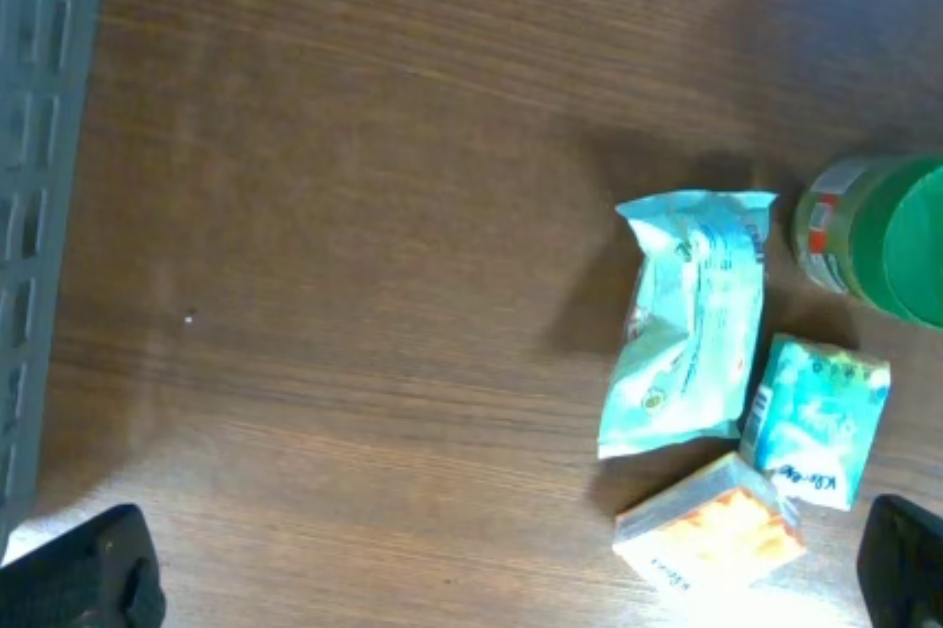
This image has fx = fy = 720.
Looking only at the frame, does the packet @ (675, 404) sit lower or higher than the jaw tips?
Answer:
higher
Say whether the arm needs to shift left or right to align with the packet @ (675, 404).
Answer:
right
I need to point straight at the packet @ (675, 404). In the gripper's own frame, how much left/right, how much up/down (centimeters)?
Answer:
right 7.2 / down 11.4
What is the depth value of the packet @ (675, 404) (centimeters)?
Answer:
31.7
